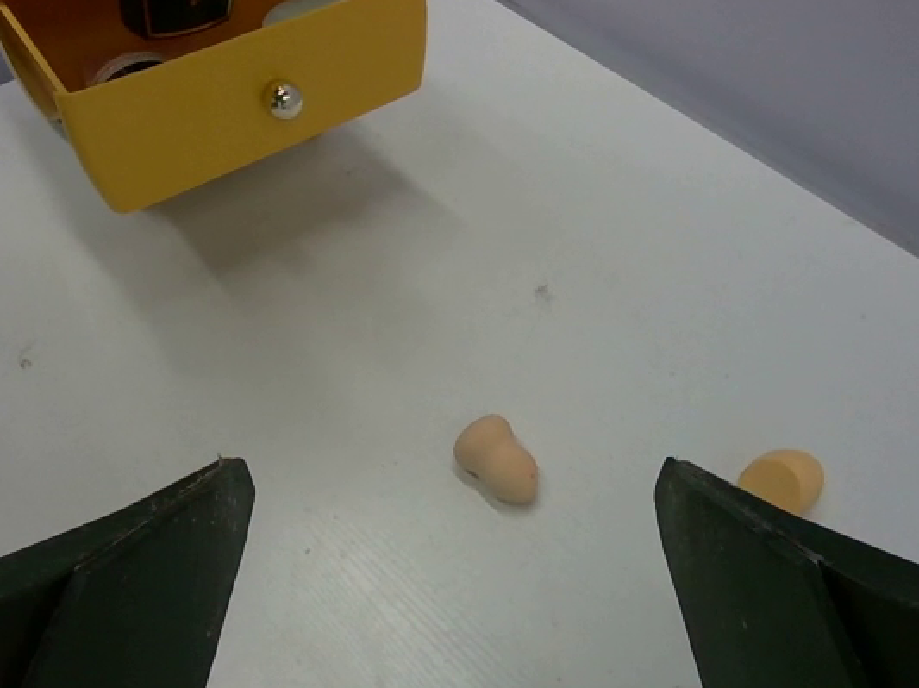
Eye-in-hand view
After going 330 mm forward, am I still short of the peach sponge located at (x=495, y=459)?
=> no
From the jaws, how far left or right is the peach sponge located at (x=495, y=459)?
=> Estimate: 2.6 cm to the right.
